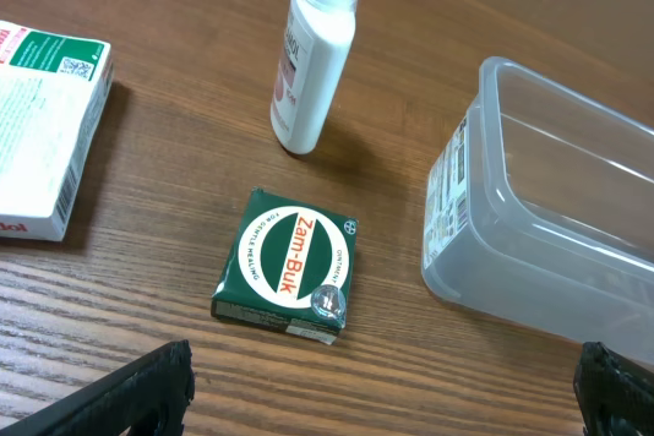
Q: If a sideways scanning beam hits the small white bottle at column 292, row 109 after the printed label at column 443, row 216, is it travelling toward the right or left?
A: left
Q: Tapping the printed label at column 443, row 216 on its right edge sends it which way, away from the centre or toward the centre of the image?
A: toward the centre
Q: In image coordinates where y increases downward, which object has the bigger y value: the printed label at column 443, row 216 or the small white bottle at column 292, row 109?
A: the printed label
